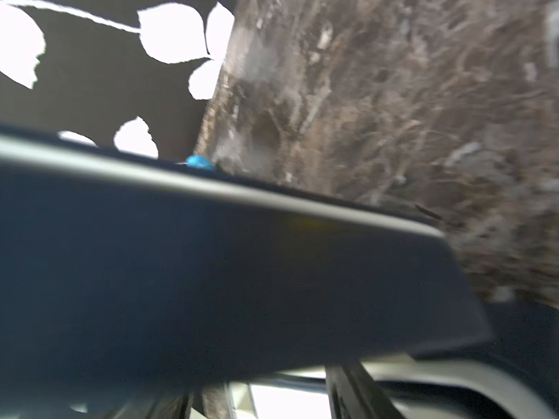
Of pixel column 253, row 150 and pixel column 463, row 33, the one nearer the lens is pixel column 463, row 33.
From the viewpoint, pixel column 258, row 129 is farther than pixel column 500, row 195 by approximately 157 millimetres.
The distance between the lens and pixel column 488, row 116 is 120 millimetres.
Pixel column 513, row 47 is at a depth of 112 millimetres.
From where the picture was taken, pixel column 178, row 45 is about 321 millimetres away.
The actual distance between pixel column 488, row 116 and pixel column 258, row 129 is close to 203 millimetres.
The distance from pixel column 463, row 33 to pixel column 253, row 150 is 201 millimetres.
